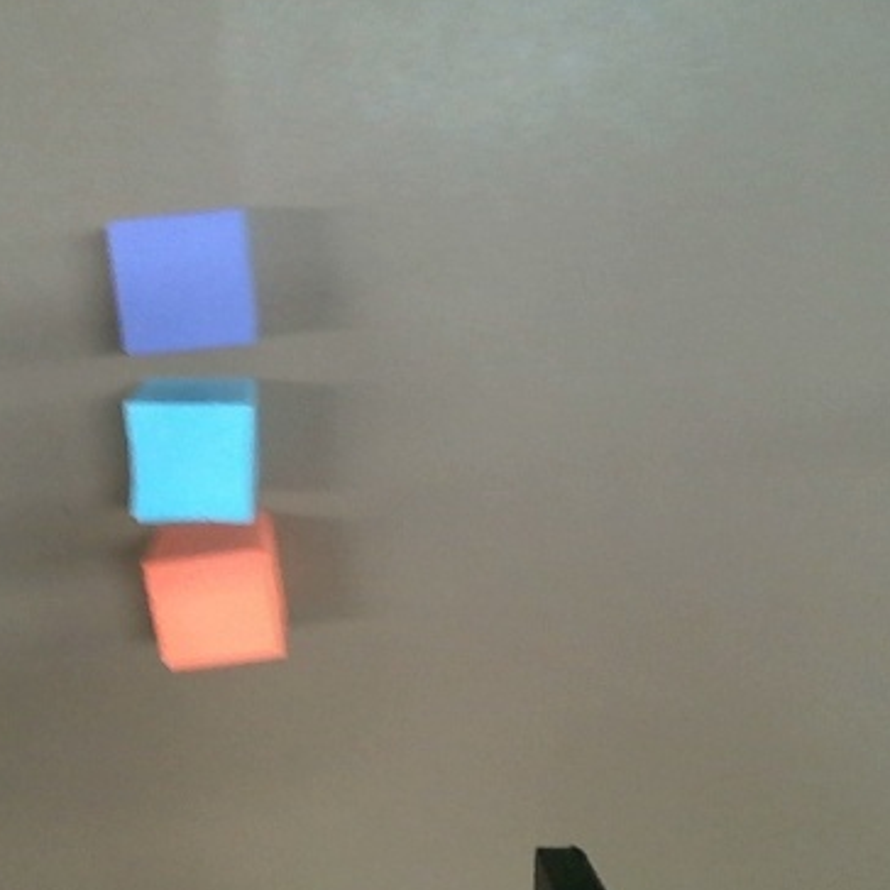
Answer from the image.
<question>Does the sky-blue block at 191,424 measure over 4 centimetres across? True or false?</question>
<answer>True.</answer>
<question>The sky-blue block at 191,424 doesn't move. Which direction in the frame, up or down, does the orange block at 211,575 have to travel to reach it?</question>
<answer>Up.</answer>
